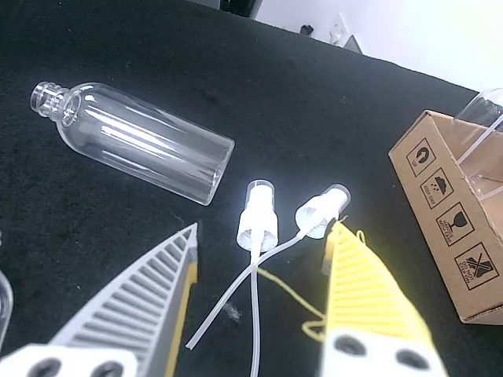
Question: How wide should I open the fingers to get around the bottle at pixel (108, 126)? (in cm) Roughly is fine. Just the number.
Answer: 4

Question: real length of the bottle at pixel (108, 126)? (in cm) Roughly is fine. Just the number.
Answer: 12

Question: How far away does the cardboard box at pixel (461, 228) sit from the point where this was shot? (in cm) Roughly is fine. Just the number.
Answer: 24

